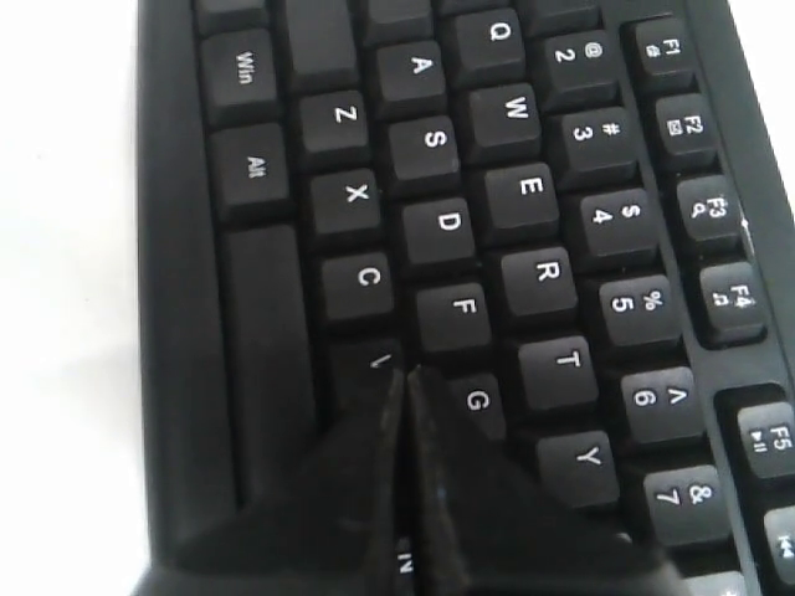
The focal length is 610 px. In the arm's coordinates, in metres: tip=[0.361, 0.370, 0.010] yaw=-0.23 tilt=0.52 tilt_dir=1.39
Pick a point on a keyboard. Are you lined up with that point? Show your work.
Keyboard: at (435, 138)
Where the gripper would land: (404, 444)
Offset right in the picture ~ 0.005 m
Offset up in the picture ~ 0.066 m
Picture right, in the arm's axes = (cos(yaw), sin(yaw)) = (cos(-0.23), sin(-0.23)) = (0.974, -0.228)
Picture up, in the arm's axes = (-sin(yaw), cos(yaw)) = (0.228, 0.974)
Move = offset right * picture right + offset up * picture up = 0.005 * (0.974, -0.228) + 0.066 * (0.228, 0.974) = (0.020, 0.063) m
Goal = tip + move = (0.361, 0.370) + (0.020, 0.063) = (0.381, 0.433) m
Distance to move = sqrt(0.020**2 + 0.063**2) = 0.066 m
Lined up (within 0.02 m)? 0.066 >= 0.02, so no
